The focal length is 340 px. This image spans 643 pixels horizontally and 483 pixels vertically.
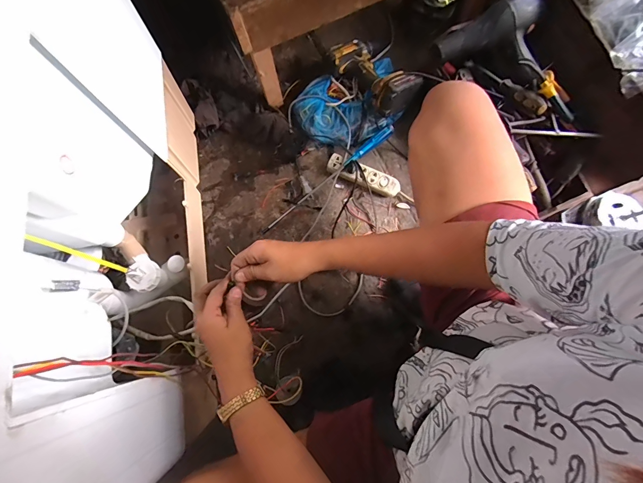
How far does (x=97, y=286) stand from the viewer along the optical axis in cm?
53.4

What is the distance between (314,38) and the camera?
36.77 inches

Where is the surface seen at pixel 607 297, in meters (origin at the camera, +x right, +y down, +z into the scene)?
(0.202, 0.039, 0.240)

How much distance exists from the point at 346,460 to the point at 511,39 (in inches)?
33.39

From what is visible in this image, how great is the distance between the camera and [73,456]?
0.272 m

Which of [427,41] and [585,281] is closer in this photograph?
[585,281]

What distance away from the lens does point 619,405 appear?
0.190 m

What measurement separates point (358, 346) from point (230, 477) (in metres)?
0.431

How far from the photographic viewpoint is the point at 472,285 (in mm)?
392

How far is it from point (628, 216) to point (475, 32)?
0.496 metres

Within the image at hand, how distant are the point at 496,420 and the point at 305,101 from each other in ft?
2.585

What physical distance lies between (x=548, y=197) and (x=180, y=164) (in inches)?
29.06

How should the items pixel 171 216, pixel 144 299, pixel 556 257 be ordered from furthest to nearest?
1. pixel 171 216
2. pixel 144 299
3. pixel 556 257

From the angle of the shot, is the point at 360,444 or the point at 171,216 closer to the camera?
the point at 360,444

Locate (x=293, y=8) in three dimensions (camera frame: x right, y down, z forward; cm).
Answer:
(-5.0, -42.1, 61.3)

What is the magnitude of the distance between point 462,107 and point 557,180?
348 mm

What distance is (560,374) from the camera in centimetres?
21.5

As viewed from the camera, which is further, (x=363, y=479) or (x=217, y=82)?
(x=217, y=82)

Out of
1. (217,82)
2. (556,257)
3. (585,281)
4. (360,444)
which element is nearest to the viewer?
(585,281)

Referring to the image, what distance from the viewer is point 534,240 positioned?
1.065 ft

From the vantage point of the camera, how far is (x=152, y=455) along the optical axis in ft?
1.249

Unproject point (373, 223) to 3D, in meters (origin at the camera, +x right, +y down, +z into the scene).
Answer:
(0.123, -0.042, 0.809)

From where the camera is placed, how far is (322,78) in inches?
33.23
